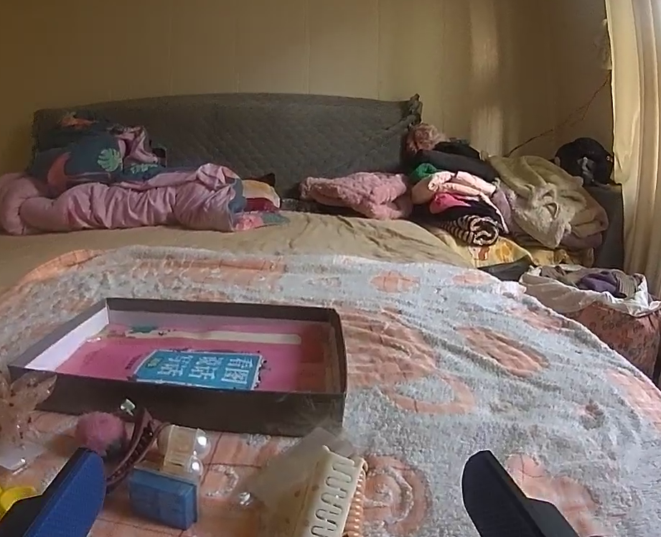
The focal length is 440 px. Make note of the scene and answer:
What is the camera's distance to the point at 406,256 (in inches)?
44.23

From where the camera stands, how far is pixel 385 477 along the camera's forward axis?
11.23 inches

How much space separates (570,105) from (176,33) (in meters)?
2.27

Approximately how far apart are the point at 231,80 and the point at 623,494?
2.51 metres

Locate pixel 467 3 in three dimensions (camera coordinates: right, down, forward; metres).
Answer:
(0.874, -1.654, 2.280)

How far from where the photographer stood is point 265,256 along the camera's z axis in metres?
0.94

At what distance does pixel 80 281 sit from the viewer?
729mm

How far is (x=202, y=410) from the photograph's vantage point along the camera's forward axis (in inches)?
12.47

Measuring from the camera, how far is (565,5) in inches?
79.74

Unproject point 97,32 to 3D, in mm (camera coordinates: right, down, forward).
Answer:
(-1344, -1507, 2145)

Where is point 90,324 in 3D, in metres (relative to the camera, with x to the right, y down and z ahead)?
(-0.290, 0.061, 0.476)

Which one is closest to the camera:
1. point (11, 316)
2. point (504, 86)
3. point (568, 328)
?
point (11, 316)

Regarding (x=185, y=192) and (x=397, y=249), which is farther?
(x=185, y=192)

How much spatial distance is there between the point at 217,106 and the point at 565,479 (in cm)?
228.6

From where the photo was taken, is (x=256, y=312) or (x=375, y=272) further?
(x=375, y=272)

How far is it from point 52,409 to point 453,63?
2.65 meters

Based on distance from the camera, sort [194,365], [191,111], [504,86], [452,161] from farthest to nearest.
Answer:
[504,86] → [191,111] → [452,161] → [194,365]

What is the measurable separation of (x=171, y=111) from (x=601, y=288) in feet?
7.06

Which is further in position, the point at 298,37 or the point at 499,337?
the point at 298,37

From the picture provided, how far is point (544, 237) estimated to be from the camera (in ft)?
5.58

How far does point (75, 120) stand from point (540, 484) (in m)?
2.10

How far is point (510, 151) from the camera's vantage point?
2489mm

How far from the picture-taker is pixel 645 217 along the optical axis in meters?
1.49
